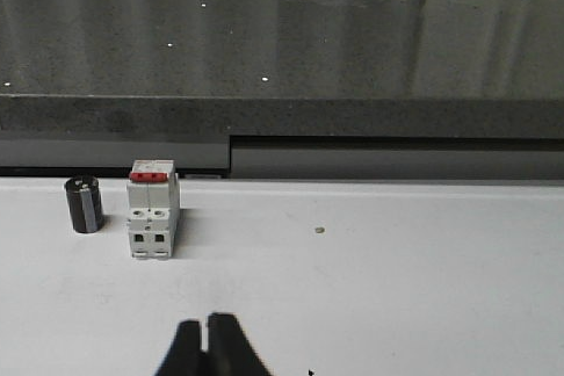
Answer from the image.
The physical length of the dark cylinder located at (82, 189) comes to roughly five centimetres.
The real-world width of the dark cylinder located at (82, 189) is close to three centimetres.
